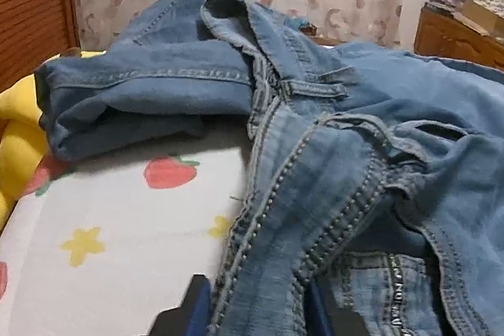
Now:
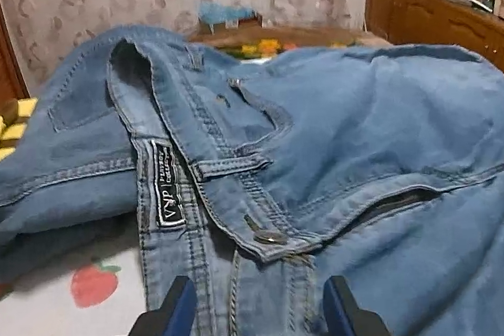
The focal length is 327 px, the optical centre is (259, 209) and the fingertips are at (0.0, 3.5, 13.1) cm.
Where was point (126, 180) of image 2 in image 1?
[225, 87]
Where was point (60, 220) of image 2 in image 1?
[153, 104]
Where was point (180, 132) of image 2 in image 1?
[274, 55]
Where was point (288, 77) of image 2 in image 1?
[356, 59]
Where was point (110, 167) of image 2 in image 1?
[210, 75]
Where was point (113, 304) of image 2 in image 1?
[188, 189]
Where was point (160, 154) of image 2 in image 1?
[256, 70]
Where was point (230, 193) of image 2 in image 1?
[311, 111]
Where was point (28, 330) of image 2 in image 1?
[85, 205]
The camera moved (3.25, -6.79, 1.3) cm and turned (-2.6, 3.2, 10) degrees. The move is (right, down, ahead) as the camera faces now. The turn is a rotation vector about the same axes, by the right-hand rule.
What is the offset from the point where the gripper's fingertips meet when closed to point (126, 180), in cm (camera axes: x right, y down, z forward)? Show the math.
Match in image 1: (225, 87)
Lens distortion: small
Corrected for the turn = (225, 87) rotated by (2.6, -3.2, -10) degrees = (183, 78)
Parallax in y = 78 - 180 = -102 px
Pixels from centre = 78 - 209 = -131 px
Depth = (focal length × move down - pixels from centre × move ahead) / parallax = (327 × (-6.79) - (-131) × 1.3) / (-102) = (-2220.33 - (-170.3)) / (-102) = -2050.03 / (-102) = 20.1 cm
Right of the camera ≈ -8.7 cm
Down from the camera ≈ -1.9 cm
From the fingertips = (right, down, depth) - fingertips = (-8.7, -1.9, 20.1) - (0.0, 3.5, 13.1) = (-8.7, -5.4, 7.0) cm
Between the fingers? no
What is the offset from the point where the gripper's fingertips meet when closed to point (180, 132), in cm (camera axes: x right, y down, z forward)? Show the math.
Match in image 1: (274, 55)
Lens distortion: too large to triangulate
Depth ≈ 21.5 cm
Right of the camera ≈ -5.4 cm
Down from the camera ≈ -5.2 cm
From the fingertips = (right, down, depth) - fingertips = (-5.4, -5.2, 21.5) - (0.0, 3.5, 13.1) = (-5.4, -8.7, 8.4) cm
Between the fingers? no
